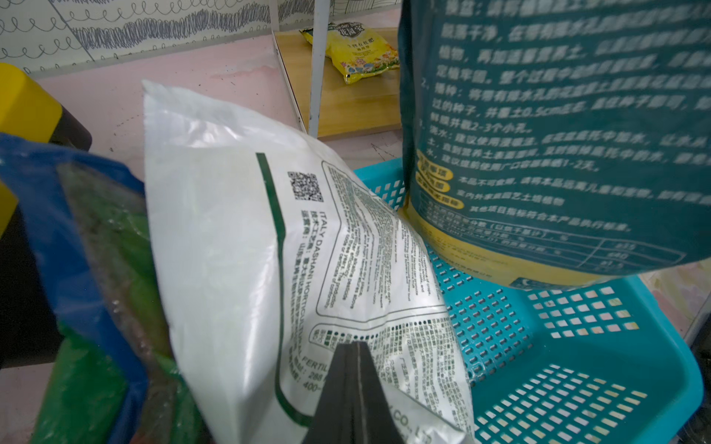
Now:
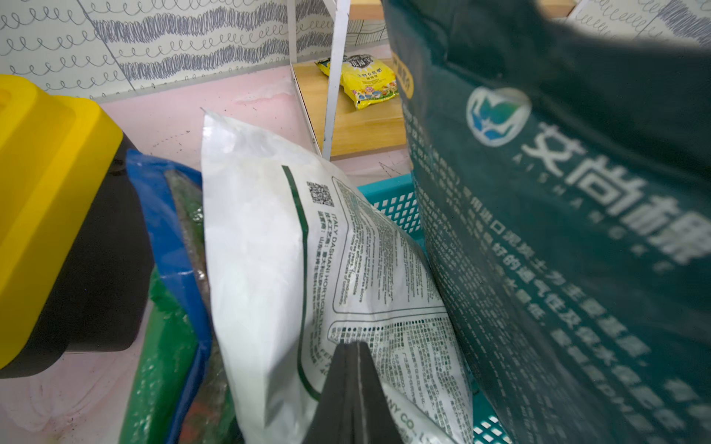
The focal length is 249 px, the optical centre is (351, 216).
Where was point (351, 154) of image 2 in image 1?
[341, 134]
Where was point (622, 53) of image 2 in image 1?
moved
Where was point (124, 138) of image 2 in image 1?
[66, 115]
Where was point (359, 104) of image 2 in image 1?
[349, 79]
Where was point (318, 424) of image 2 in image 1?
on the gripper
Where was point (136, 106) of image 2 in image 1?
[96, 80]
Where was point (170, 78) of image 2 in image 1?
[135, 47]
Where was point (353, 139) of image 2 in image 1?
[342, 118]
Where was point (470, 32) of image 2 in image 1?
out of view
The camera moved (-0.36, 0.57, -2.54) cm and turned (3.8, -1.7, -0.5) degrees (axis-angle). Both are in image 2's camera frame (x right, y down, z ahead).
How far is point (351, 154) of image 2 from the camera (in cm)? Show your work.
In image 1: (341, 134)
Lens distortion: small
With the camera's turn undone = (341, 134) rotated by (-3.8, 1.7, 0.5) degrees = (349, 152)
Disparity in x = 349 - 351 = -2 px, too small to triangulate
Depth ≈ 36.1 cm
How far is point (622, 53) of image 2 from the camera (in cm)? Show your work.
In image 1: it moved, so can't triangulate
Depth ≈ 3.8 cm
